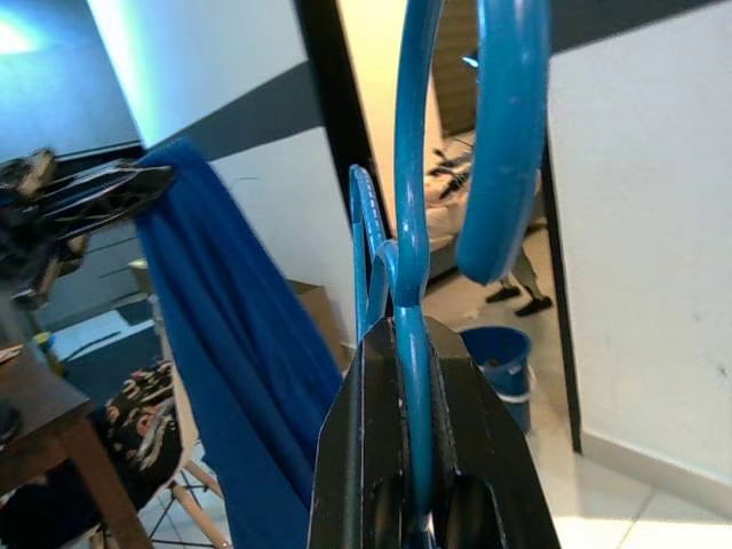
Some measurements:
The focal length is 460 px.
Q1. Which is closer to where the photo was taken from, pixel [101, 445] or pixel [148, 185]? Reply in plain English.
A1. Of pixel [101, 445] and pixel [148, 185], the camera is closer to pixel [148, 185].

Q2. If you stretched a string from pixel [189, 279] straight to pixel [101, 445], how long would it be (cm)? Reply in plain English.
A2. A string stretched from pixel [189, 279] to pixel [101, 445] would measure 70.8cm.

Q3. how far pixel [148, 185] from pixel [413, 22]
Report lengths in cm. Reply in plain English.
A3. Taking depth into account, pixel [148, 185] and pixel [413, 22] are 20.9cm apart.

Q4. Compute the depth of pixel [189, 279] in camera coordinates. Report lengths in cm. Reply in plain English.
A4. Pixel [189, 279] has a depth from the camera of 25.5cm.

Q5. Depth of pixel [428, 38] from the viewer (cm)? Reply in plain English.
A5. The camera sees pixel [428, 38] at a depth of 8.2cm.

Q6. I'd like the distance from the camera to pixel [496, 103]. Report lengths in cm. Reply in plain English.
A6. Seen from the camera, pixel [496, 103] lies at a depth of 6.3cm.

